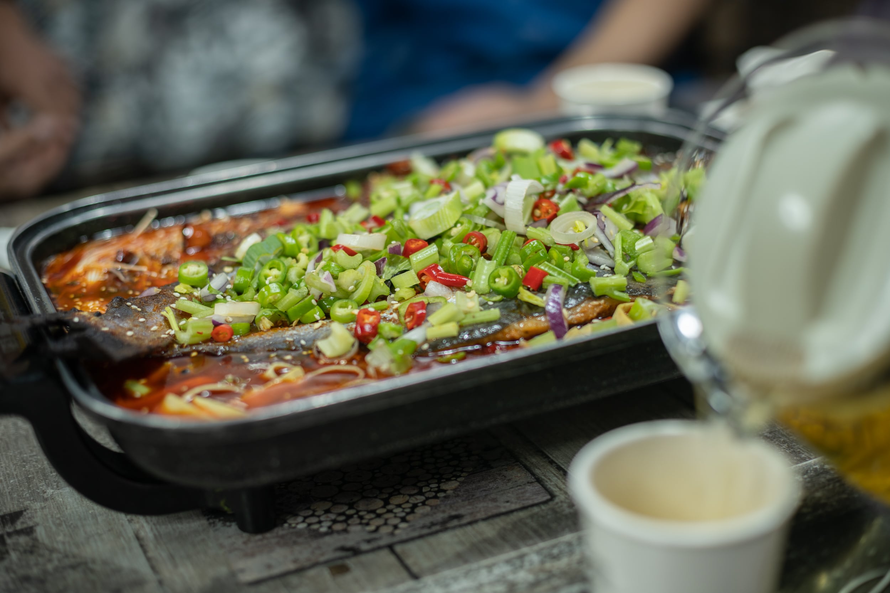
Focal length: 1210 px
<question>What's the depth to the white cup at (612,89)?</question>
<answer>about 84.8 centimetres</answer>
